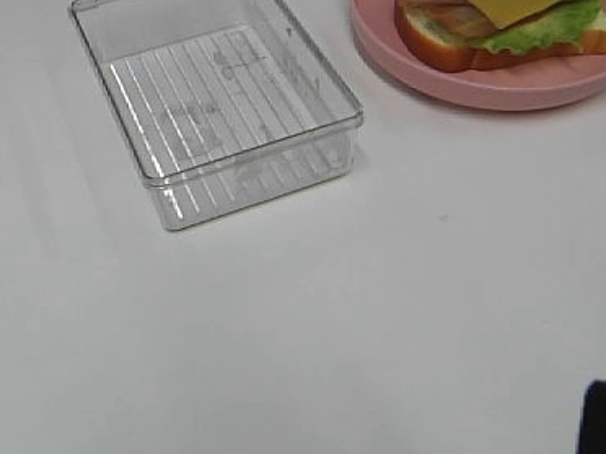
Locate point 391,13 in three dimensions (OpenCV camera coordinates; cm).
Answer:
(6.5, -15.6, 59.4)

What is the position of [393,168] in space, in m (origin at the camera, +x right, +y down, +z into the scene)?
(0.056, -0.036, 0.499)

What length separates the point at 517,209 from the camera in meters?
0.475

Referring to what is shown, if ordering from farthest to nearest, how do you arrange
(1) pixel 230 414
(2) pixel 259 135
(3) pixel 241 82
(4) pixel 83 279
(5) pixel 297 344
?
(3) pixel 241 82
(2) pixel 259 135
(4) pixel 83 279
(5) pixel 297 344
(1) pixel 230 414

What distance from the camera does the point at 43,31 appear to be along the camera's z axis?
1.959 ft

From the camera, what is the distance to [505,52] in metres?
0.537

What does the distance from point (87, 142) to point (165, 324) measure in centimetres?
15.8

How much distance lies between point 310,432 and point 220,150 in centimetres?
20.3

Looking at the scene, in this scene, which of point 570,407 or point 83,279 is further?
point 83,279

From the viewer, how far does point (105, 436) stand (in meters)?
0.383

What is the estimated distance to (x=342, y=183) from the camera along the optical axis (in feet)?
1.613

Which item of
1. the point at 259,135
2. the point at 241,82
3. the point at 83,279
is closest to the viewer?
the point at 83,279

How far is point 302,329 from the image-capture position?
0.421m

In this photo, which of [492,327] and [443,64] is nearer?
[492,327]

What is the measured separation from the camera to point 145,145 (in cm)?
51.6

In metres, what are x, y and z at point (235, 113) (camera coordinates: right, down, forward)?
(-0.045, -0.076, 0.535)

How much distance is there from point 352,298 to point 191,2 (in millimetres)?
264

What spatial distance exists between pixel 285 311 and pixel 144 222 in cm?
10.7

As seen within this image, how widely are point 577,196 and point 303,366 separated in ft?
0.651

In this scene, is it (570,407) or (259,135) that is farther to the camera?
(259,135)

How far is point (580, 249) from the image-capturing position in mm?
454

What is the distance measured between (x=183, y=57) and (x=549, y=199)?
10.67 inches

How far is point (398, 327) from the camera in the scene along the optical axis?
421 millimetres
